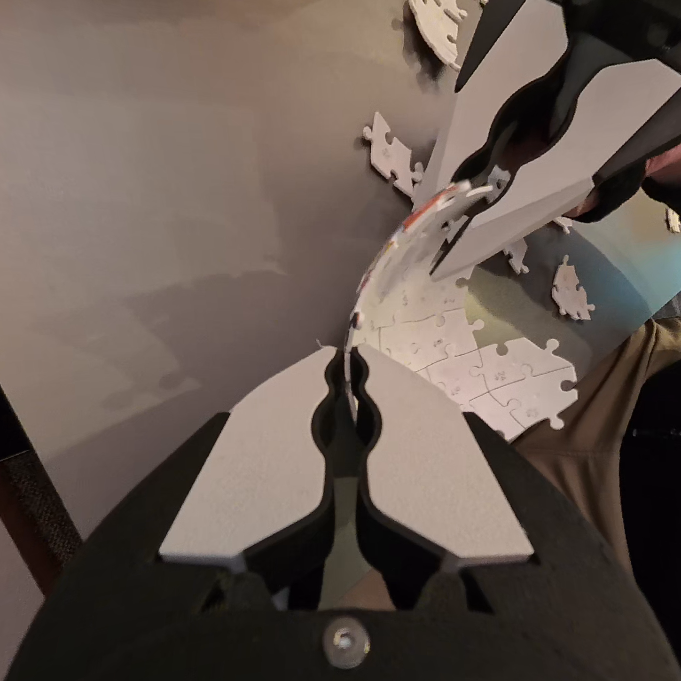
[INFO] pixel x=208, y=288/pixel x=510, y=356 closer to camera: pixel x=208, y=288
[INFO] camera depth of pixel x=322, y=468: 3 in
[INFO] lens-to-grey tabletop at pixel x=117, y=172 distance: 5 in
